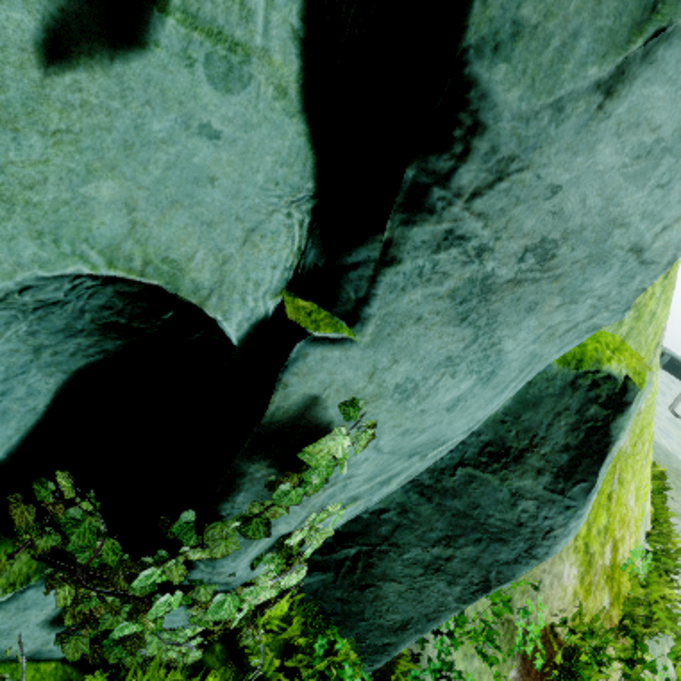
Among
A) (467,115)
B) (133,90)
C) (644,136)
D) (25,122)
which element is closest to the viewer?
(25,122)

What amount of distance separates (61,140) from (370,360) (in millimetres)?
1340

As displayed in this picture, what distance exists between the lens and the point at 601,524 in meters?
5.98

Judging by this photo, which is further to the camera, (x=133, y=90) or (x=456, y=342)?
(x=456, y=342)

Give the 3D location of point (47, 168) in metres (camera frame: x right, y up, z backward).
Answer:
(-0.85, 0.50, -1.64)

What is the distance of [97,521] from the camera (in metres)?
2.53

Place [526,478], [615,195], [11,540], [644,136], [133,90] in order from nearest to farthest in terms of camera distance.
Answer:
[133,90] → [644,136] → [615,195] → [11,540] → [526,478]

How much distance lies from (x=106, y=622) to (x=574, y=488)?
2.74 m

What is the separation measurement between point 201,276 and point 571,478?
2.68m

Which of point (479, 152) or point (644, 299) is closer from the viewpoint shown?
point (479, 152)

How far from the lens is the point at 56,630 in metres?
2.95

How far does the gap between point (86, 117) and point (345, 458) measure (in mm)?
1644

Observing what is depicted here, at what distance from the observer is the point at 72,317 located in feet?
6.77

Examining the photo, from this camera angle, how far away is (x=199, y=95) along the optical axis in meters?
1.77

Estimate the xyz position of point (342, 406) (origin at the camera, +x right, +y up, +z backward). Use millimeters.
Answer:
(8, -265, -2294)

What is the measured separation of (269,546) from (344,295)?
141 centimetres

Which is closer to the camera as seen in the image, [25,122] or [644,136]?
[25,122]

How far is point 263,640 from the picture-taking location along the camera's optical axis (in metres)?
3.57

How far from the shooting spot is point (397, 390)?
2.53 meters

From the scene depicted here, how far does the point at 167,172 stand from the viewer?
181 cm

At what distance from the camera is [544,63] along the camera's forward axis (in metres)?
1.87

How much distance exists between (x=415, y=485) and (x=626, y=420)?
1.31 meters

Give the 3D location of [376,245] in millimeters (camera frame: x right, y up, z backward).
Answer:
(132, 348, -2096)
